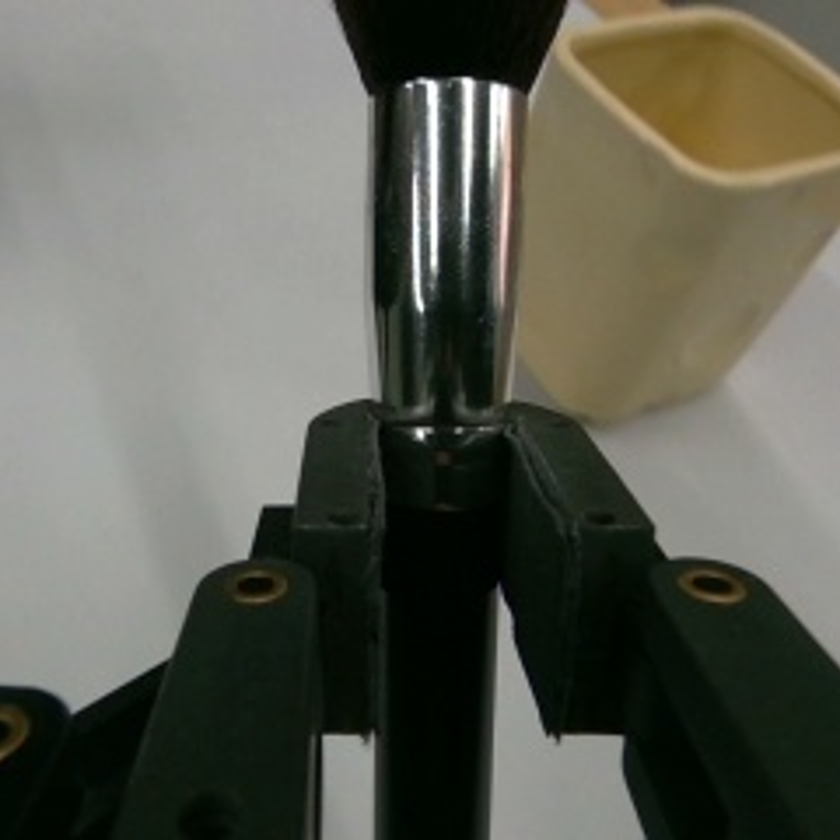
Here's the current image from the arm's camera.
Which way, right or left, should the view swing so the shot moves off the cup and onto the silver ferrule?
Options: right | left
left
To keep the silver ferrule from colliding with the cup, which sideways direction in the image should it not be moved, left or right?
Options: right | left
right
A gripper starting at the camera moves straight at a fixed speed. Which of the cup or the silver ferrule takes less time to reach?
Options: the silver ferrule | the cup
the silver ferrule
